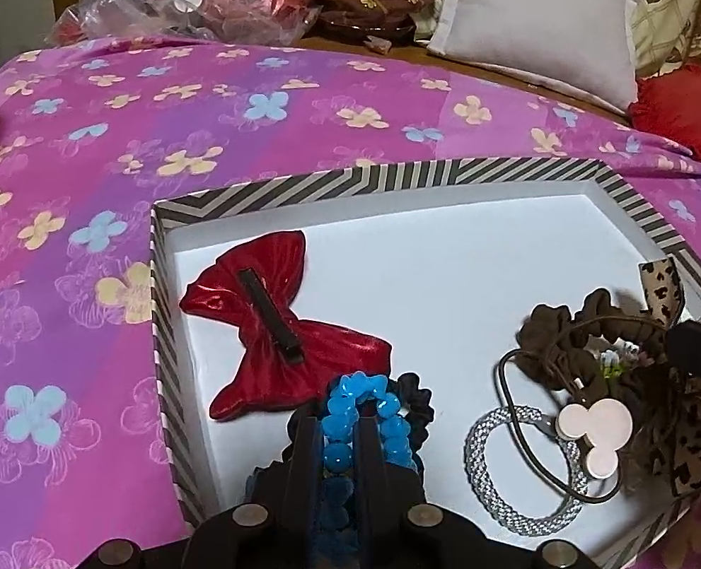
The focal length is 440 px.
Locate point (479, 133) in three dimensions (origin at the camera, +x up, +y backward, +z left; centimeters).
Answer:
(14.3, -37.8, -12.1)

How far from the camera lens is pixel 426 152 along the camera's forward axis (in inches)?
13.27

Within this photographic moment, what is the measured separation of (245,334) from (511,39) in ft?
2.31

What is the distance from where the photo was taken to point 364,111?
379mm

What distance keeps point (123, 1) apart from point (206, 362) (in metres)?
0.64

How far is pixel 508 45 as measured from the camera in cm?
62.9

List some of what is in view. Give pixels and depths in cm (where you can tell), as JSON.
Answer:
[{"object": "silver ring bracelet", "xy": [517, 475]}, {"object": "pink mouse-shaped clip", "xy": [598, 432], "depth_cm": 16.3}, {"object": "red bow clip", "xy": [280, 333], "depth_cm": 17.5}, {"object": "black scrunchie", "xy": [414, 397], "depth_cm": 16.7}, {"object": "white pillow", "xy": [538, 22], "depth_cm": 61.6}, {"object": "blue bead bracelet", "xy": [365, 404]}]

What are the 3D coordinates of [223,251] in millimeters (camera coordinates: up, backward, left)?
(19, -230, 69)

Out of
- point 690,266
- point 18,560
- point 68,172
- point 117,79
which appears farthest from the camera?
point 117,79

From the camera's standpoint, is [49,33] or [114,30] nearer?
[114,30]

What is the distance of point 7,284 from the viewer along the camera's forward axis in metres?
0.20

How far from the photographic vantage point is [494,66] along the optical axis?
64.9cm

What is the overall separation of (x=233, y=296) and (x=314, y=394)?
0.06 metres

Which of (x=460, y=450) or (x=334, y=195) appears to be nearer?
(x=460, y=450)

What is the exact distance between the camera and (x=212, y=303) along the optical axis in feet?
0.65

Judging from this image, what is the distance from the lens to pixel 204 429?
162mm

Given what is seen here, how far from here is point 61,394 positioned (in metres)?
0.17

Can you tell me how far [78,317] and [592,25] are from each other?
89.0 centimetres
